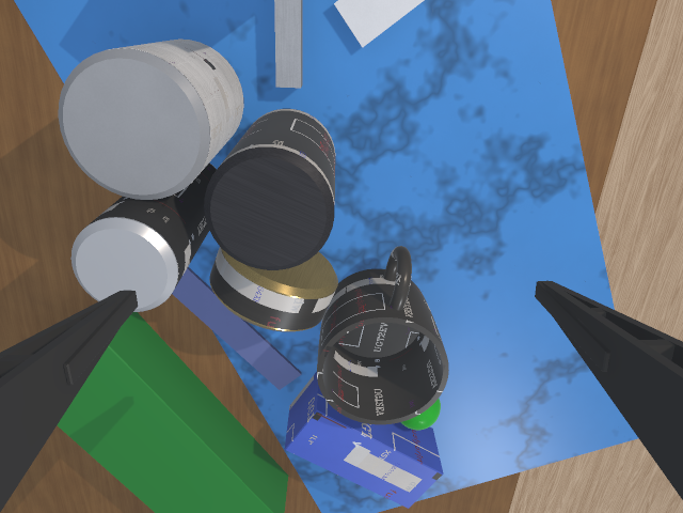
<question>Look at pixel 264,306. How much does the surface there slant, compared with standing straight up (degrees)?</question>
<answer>87</answer>
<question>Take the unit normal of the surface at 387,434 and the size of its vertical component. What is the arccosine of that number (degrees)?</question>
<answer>90</answer>
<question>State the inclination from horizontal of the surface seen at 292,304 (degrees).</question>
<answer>19</answer>
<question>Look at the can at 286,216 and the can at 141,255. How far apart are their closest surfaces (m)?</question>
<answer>0.018</answer>
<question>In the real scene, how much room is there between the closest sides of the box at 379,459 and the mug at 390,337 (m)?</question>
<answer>0.025</answer>
